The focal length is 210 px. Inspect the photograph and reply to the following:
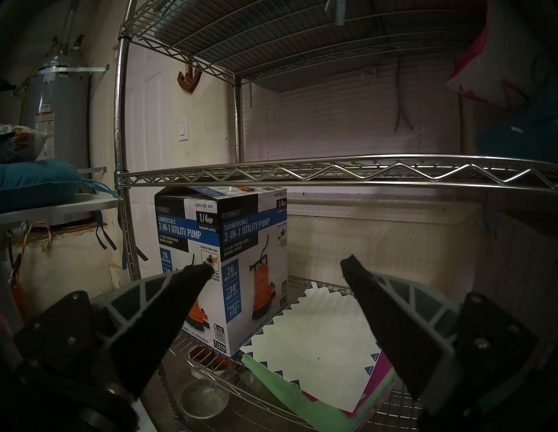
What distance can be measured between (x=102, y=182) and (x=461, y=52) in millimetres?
2316

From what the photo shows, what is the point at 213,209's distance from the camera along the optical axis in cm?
35.0

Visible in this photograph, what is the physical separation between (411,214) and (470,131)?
31.8 cm

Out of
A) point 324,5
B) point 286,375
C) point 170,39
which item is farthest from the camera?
point 170,39

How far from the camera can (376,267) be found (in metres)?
0.704

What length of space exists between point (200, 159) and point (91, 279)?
1604 millimetres

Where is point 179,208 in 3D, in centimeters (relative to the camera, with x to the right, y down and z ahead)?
(-18.7, -0.7, 40.1)

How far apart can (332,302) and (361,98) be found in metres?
0.665

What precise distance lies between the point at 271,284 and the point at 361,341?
23.5 cm

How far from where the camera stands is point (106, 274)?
1.695 meters

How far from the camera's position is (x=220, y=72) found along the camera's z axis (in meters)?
0.689

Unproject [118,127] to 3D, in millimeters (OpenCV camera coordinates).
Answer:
(-349, -186, 418)

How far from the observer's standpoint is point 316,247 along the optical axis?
0.797 m

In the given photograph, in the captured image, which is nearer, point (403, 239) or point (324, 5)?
point (324, 5)

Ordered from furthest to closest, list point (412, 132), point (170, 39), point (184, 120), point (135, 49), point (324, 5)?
point (135, 49)
point (184, 120)
point (412, 132)
point (170, 39)
point (324, 5)

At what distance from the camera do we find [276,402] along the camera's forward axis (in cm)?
31.6

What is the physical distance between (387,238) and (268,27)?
0.700 m

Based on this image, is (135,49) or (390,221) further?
(135,49)

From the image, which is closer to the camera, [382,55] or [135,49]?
[382,55]

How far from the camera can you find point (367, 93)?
0.682m

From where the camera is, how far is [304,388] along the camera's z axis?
0.302 metres

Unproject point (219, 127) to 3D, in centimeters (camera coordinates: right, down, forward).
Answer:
(-25.3, -37.6, 92.2)

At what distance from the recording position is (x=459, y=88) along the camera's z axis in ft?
1.207
